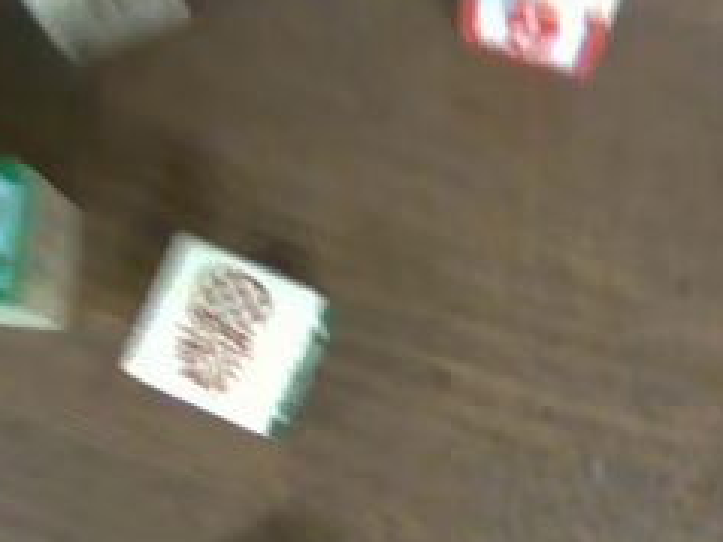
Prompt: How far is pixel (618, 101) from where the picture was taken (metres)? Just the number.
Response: 0.234

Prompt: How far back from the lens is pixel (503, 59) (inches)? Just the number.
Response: 9.3

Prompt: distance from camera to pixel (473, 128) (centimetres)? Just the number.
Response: 23.3

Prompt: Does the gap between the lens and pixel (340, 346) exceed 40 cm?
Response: No

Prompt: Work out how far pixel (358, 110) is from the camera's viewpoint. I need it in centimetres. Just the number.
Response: 23.5

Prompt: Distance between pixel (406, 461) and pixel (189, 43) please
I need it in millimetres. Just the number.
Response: 112

